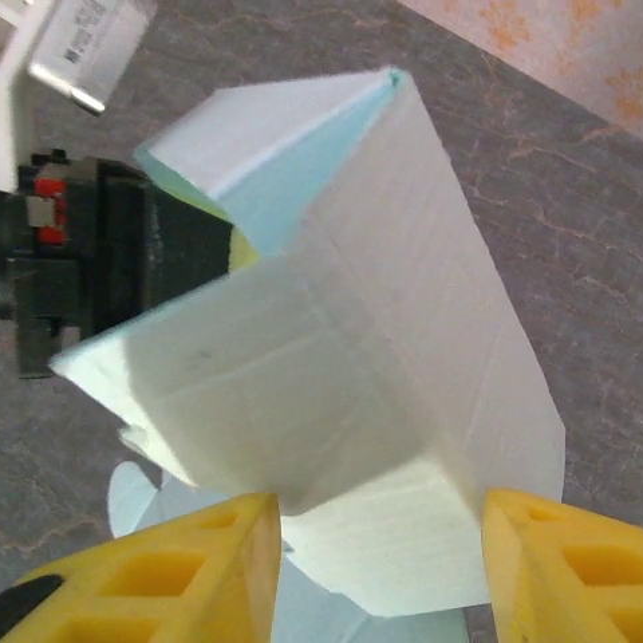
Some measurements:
For the fingers to point straight at the paper box near column 355, row 378, how much horizontal and vertical travel is needed (centimetres)? Round it. Number only. Positive means right and up.
0, 3

